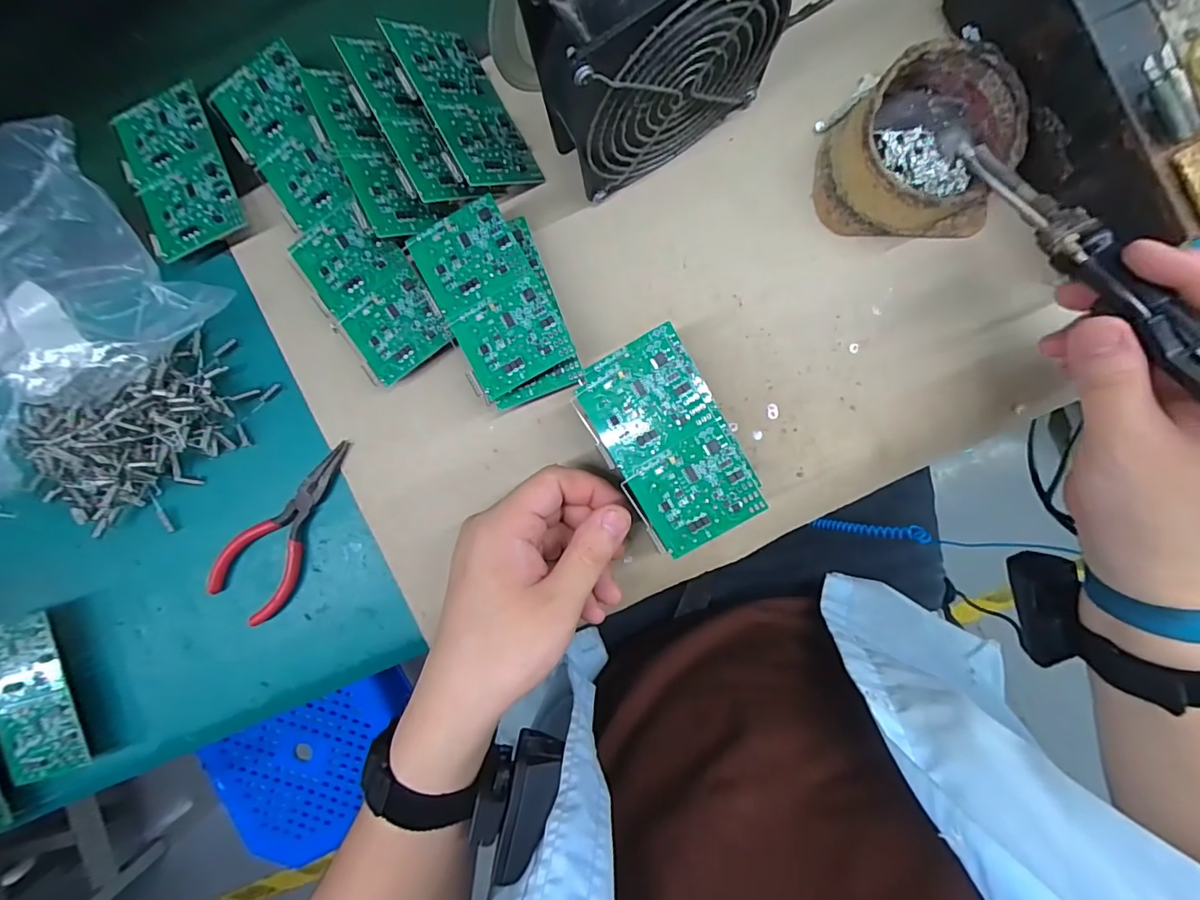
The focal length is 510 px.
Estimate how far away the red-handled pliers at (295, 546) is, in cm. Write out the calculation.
Edge pixels: (348, 441), (250, 625)
Real size across the view: about 13.3 cm
Size in pixels = sqrt((348 - 250)^2 + (625 - 441)^2) = 208 px
Depth = focal length * real size / size in pixels = 510 * 13.3 / 208 = 32.6 cm
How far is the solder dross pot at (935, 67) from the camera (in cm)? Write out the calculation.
Edge pixels: (822, 138), (1028, 138)
Real size across the view: about 11.4 cm
Size in pixels = 1028 - 822 = 206 px
Depth = focal length * real size / size in pixels = 510 * 11.4 / 206 = 28.2 cm
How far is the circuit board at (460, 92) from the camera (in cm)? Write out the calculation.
Edge pixels: (378, 19), (543, 181)
Real size across the view: about 13.3 cm
Size in pixels = sqrt((543 - 378)^2 + (181 - 19)^2) = 231 px
Depth = focal length * real size / size in pixels = 510 * 13.3 / 231 = 29.4 cm
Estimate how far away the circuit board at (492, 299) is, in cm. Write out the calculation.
Edge pixels: (452, 213), (538, 379)
Real size across the view: about 10.5 cm
Size in pixels = sqrt((538 - 452)^2 + (379 - 213)^2) = 187 px
Depth = focal length * real size / size in pixels = 510 * 10.5 / 187 = 28.6 cm
